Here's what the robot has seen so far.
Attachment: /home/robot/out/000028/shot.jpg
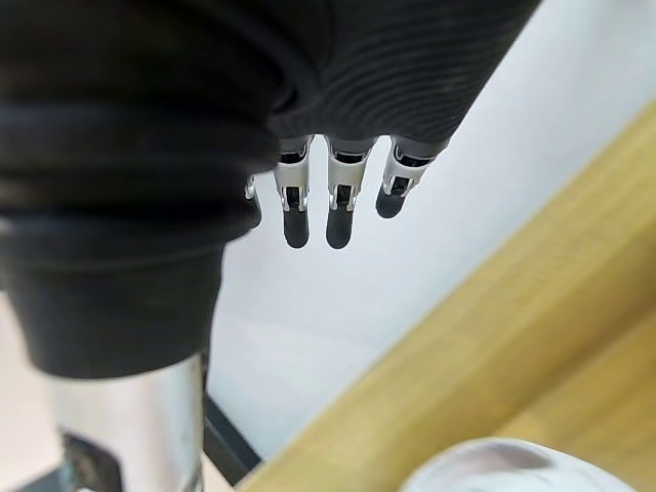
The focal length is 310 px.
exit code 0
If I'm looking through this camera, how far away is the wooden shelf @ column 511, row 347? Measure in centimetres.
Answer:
16.6
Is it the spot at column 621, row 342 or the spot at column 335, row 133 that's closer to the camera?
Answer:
spot at column 335, row 133
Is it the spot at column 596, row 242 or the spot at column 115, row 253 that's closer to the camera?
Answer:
spot at column 115, row 253
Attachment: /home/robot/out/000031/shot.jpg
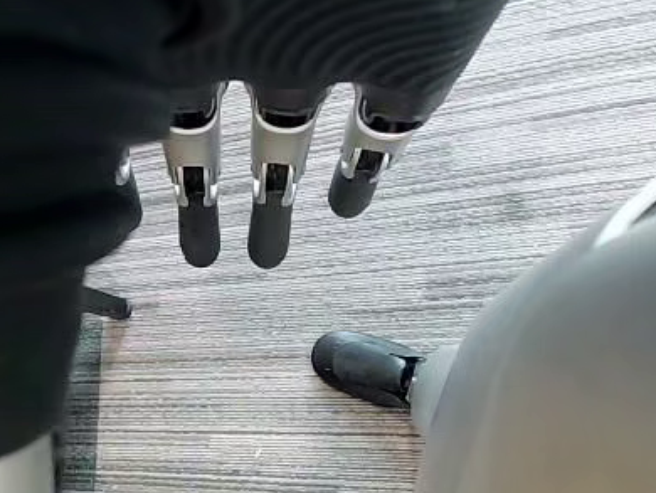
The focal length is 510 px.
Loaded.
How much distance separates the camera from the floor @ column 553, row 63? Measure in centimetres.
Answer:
58.7
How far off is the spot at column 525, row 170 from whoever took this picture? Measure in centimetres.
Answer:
56.6
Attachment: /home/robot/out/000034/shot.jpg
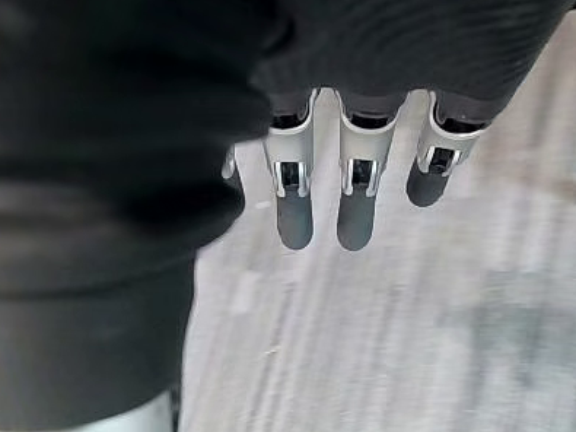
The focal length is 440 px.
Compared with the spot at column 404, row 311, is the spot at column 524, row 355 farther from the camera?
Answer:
nope
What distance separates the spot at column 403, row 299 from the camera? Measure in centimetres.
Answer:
58.9
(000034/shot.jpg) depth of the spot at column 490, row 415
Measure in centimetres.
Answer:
49.4
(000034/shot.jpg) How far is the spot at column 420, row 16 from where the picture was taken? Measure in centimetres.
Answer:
6.2
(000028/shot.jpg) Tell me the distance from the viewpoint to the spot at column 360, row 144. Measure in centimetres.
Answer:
10.1
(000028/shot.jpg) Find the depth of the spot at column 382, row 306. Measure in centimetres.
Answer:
21.4
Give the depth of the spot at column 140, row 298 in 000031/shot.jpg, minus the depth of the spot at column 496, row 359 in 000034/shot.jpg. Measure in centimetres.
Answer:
10.3
